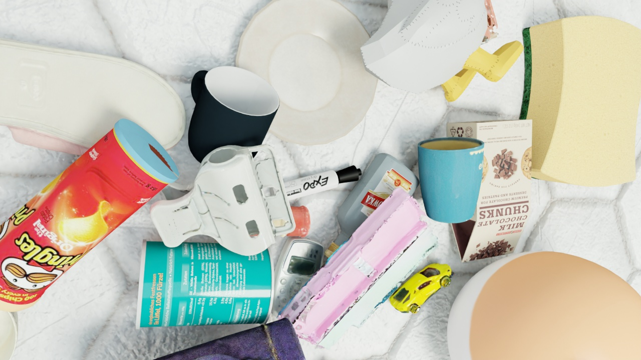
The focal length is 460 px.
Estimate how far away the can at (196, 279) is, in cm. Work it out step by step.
Edges: (139, 284), (273, 284)
Actual size ≈ 16.0 cm
Size in pixels = 273 - 139 = 134 px
Depth = focal length × actual size / size in pixels = 460 × 16.0 / 134 = 54.9 cm
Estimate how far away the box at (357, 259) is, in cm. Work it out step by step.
Edges: (421, 209), (299, 336)
Actual size ≈ 24.0 cm
Size in pixels = √((421 - 299)² + (336 - 209)²) = 176 px
Depth = focal length × actual size / size in pixels = 460 × 24.0 / 176 = 62.7 cm
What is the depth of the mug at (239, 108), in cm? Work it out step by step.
Edges: (201, 70), (201, 162)
Actual size ≈ 10.5 cm
Size in pixels = 162 - 70 = 92 px
Depth = focal length × actual size / size in pixels = 460 × 10.5 / 92 = 52.5 cm
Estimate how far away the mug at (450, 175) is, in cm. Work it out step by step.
Edges: (450, 137), (450, 223)
Actual size ≈ 11.9 cm
Size in pixels = 223 - 137 = 86 px
Depth = focal length × actual size / size in pixels = 460 × 11.9 / 86 = 63.7 cm
